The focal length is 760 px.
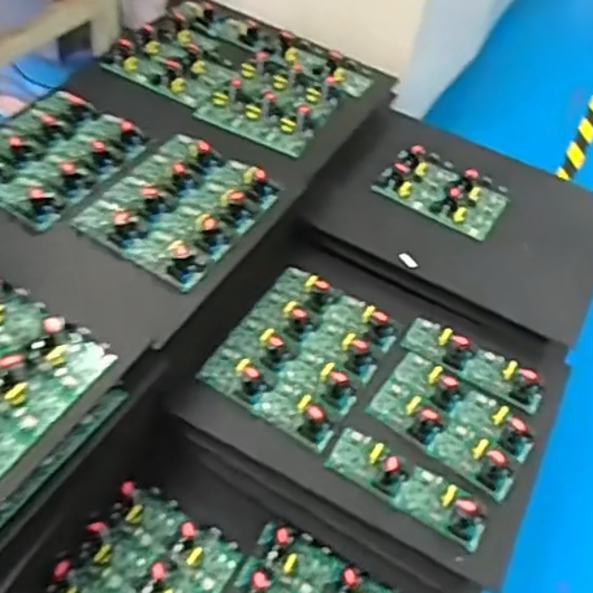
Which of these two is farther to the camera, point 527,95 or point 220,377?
point 527,95

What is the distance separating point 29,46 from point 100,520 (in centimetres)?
87.1

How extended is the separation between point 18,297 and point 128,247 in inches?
6.83

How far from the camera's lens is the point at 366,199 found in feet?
4.552

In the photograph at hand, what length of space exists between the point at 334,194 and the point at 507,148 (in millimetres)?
1074

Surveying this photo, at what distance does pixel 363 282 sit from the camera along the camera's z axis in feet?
4.519

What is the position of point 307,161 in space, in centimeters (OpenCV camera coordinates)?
(2.0, -23.8, 131.3)

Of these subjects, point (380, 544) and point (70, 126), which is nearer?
point (380, 544)

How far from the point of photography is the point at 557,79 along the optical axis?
2469 mm

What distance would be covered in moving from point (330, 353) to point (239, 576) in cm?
35.0

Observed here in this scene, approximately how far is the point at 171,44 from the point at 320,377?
707 mm

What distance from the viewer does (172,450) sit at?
117.3cm

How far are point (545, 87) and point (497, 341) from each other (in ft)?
4.813

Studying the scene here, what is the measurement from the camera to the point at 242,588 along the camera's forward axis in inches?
44.35

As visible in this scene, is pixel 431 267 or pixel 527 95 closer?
pixel 431 267

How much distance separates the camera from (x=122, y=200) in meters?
1.161

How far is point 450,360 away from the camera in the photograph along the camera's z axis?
48.58 inches

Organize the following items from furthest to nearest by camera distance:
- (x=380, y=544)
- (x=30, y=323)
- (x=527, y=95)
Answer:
1. (x=527, y=95)
2. (x=380, y=544)
3. (x=30, y=323)

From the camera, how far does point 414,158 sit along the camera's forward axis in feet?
4.708

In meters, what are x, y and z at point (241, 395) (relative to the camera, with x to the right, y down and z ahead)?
(-0.083, 0.145, 1.146)

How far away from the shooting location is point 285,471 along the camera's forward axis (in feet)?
3.740

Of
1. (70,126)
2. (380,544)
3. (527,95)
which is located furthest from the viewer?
(527,95)

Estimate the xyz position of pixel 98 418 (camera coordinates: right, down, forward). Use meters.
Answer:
(-0.258, 0.156, 0.991)
